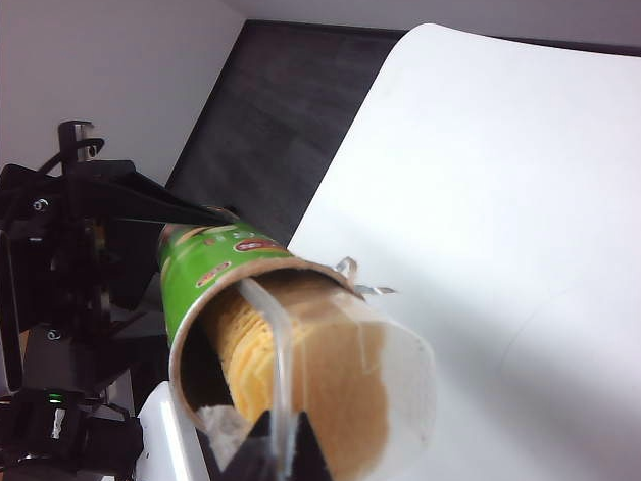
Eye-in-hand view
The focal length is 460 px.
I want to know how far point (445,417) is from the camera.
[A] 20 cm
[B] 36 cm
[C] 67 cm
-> B
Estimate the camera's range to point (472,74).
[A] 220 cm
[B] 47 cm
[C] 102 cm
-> B
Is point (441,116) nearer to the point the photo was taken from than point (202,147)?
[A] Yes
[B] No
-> A
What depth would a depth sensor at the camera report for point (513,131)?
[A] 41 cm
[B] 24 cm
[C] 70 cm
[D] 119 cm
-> A
